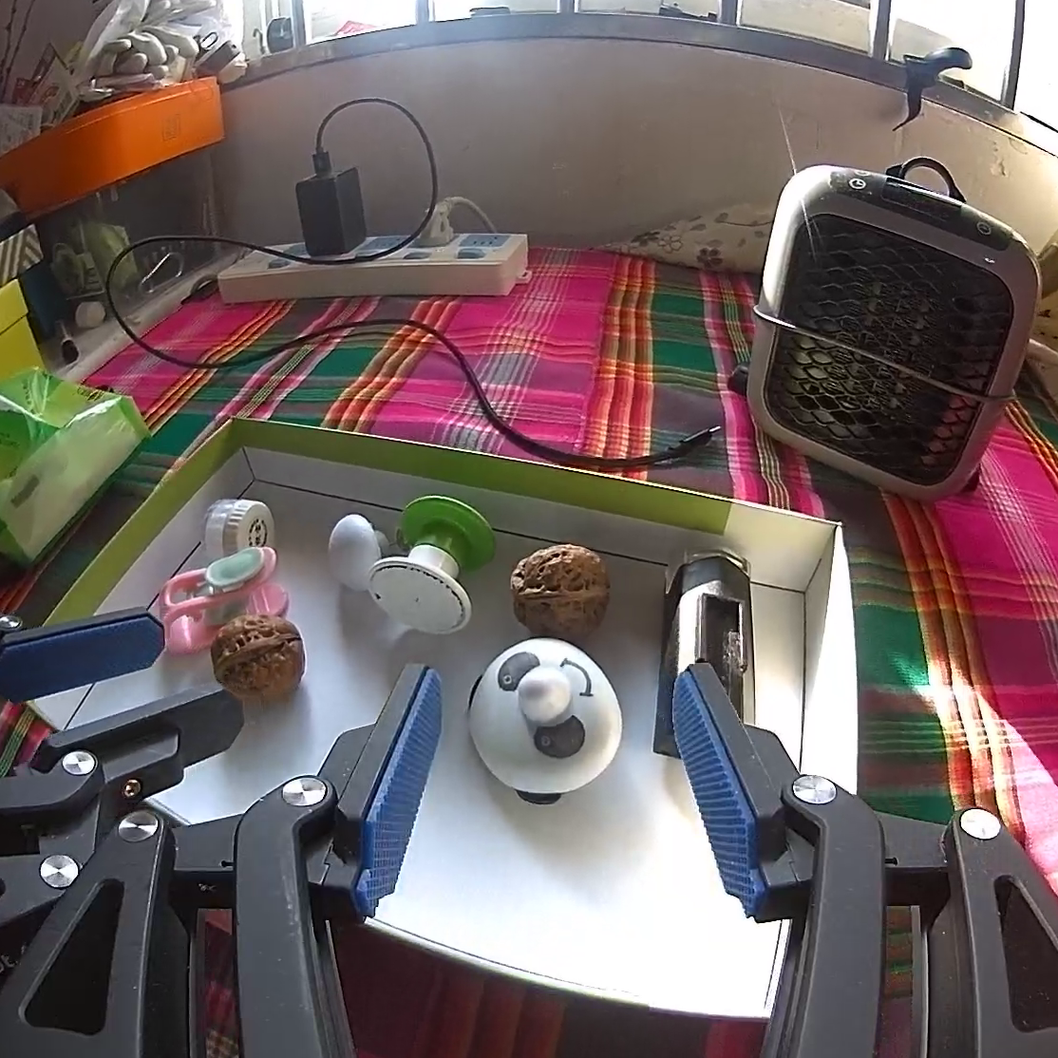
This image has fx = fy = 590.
If the goal is to get the plaid cloth @ x=1033, y=680 farther from the photo's vertical midline, should I tap its left or right side?
a. right b. left
-> b
To move the plaid cloth @ x=1033, y=680 off the picture by the shortest route, should it be slid left or right?
a. right b. left
-> a
